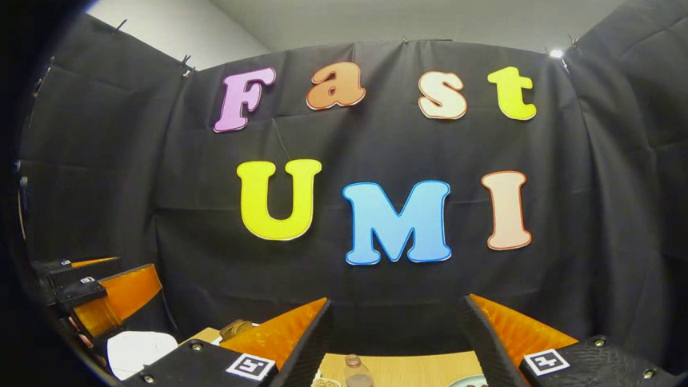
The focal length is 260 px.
what depth is the spot at (300, 30) at
Measure in centimeters. Answer in JSON. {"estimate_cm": 196.0}
The spot at (405, 16) from the spot at (280, 98), distance in centimeters? Answer in JSON. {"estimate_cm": 171.4}
Please report the distance between the lens and the spot at (330, 209). Measure in centimeters. Answer in JSON. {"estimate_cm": 81.4}
Is the spot at (570, 269) farther from the camera than the spot at (397, 385)? Answer in JSON. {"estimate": true}
Tell me by how much the spot at (405, 16) is farther from the camera than the spot at (280, 98). Measure in centimeters. Answer in JSON. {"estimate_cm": 77.5}
Along the viewing direction, how far away is the spot at (542, 96) in centimeters? Answer in JSON. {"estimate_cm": 77.5}
What distance separates the spot at (300, 30) from the spot at (397, 385) in centimeters? Answer in JSON. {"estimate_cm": 279.5}
